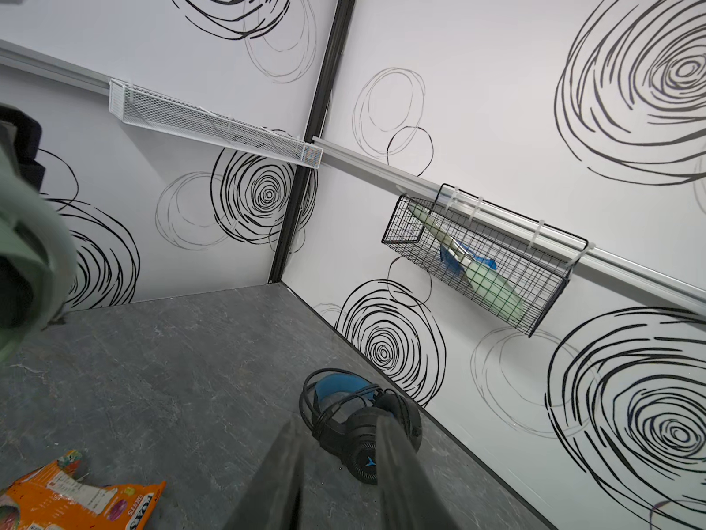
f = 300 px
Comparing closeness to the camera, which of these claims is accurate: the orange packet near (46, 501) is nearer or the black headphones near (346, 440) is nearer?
the orange packet is nearer

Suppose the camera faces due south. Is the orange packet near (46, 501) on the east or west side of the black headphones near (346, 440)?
east

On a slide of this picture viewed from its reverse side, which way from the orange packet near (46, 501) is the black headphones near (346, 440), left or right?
left

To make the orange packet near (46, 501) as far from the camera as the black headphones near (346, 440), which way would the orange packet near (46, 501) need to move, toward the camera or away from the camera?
away from the camera

